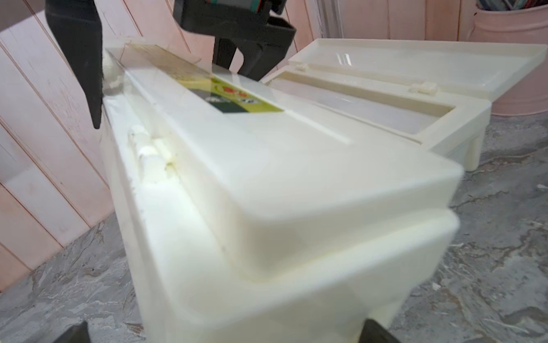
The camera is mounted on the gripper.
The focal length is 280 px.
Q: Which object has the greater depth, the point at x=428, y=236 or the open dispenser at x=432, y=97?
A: the open dispenser at x=432, y=97
